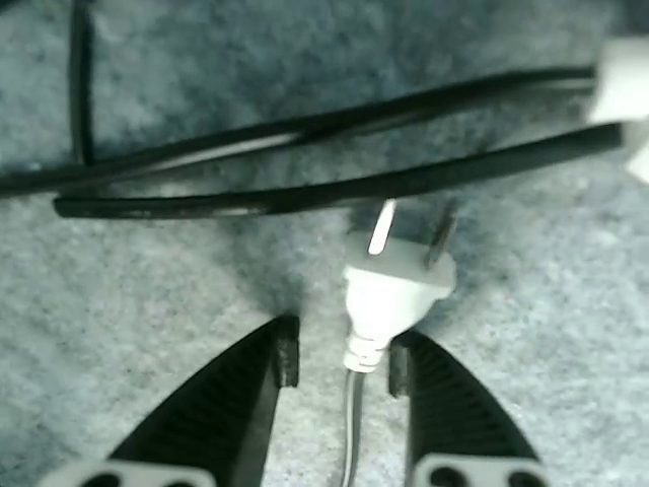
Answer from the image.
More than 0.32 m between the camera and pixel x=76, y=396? No.
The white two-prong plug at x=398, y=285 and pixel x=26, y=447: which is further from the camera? Pixel x=26, y=447.
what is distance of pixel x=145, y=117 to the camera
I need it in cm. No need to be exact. 9 cm.
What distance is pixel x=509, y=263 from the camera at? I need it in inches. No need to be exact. 4 in.
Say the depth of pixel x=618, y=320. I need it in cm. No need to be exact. 10 cm.
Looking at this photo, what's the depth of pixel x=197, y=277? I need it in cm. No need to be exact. 11 cm.
